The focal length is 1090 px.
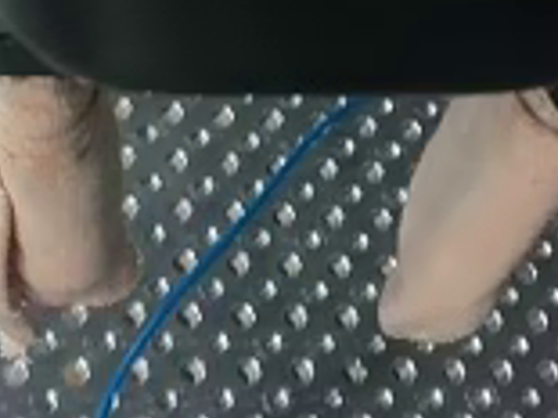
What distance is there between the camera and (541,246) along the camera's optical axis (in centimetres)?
44.9

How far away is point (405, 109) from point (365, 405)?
0.127m

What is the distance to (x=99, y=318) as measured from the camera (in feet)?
1.204

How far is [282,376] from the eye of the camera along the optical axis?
38.3 centimetres

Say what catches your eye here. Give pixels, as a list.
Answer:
- blue cable (196, 279)

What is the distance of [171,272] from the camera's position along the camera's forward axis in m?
0.383

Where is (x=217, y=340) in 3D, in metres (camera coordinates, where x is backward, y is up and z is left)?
(-0.383, -0.046, 0.021)

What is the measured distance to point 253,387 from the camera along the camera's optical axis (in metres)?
0.377

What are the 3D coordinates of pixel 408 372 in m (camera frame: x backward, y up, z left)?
(-0.405, -0.060, -0.047)

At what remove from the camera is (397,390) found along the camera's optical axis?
397 millimetres

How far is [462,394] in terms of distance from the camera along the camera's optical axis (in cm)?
40.5

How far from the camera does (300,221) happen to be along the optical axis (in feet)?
1.347
